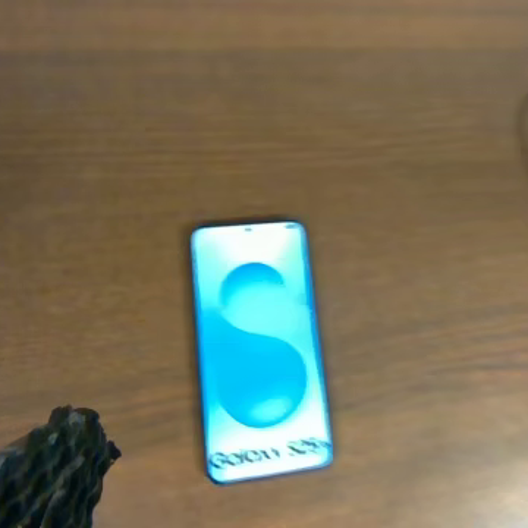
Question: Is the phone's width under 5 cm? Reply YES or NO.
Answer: NO

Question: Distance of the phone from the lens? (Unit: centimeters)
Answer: 29.5 cm

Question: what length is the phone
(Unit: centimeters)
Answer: 15.8 cm

